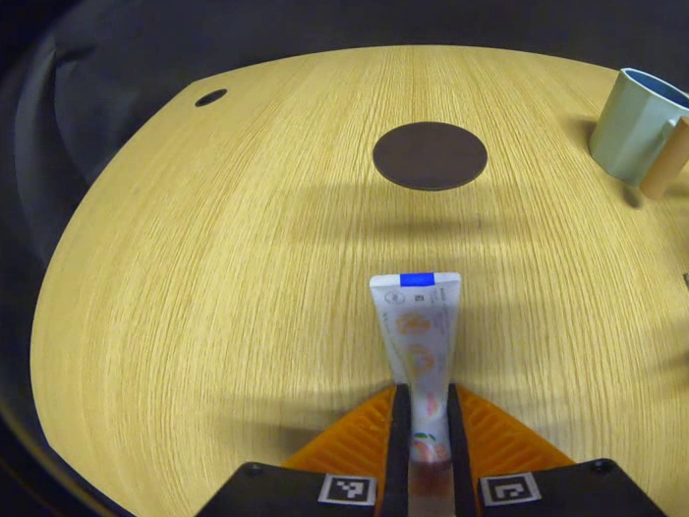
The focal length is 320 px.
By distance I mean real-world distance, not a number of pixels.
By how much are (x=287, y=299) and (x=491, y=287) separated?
0.419 feet

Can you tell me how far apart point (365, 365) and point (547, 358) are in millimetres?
104

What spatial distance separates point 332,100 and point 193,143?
0.181 m

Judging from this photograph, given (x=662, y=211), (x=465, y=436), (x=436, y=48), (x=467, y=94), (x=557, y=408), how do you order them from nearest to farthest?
(x=465, y=436), (x=557, y=408), (x=662, y=211), (x=467, y=94), (x=436, y=48)

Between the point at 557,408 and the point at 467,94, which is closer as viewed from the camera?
the point at 557,408

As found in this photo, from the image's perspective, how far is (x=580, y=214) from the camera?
0.184 meters

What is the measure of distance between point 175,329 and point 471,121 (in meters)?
0.327

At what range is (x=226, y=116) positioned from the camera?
35.6cm

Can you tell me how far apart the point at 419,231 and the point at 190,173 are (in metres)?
0.254

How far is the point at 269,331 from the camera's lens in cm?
19.0

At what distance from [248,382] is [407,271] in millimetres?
128

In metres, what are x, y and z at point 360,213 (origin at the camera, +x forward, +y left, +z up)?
(0.222, -0.011, 0.036)

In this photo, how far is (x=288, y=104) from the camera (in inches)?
13.23

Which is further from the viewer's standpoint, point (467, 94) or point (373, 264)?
point (467, 94)

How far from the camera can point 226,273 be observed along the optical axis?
0.722 ft

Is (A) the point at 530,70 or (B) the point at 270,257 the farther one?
(A) the point at 530,70

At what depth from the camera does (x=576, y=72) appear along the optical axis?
11.91 inches

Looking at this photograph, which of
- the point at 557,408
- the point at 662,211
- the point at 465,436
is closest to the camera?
the point at 465,436

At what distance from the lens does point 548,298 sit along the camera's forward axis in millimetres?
160

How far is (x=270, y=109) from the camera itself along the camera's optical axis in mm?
338

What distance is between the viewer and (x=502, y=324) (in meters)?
0.159

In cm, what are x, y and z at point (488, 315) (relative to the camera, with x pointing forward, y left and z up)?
(16.4, -8.2, -3.9)

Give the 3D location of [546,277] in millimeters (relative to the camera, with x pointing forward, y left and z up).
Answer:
(167, -125, -15)
